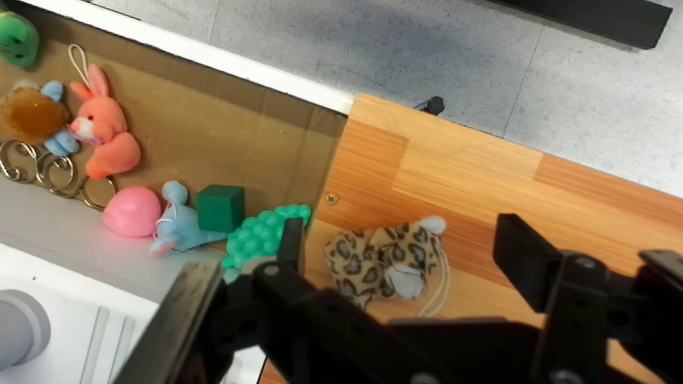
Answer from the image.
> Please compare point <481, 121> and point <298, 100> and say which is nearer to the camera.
Point <298, 100>.
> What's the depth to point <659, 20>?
669mm.
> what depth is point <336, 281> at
206mm.
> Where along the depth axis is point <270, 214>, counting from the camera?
310mm.
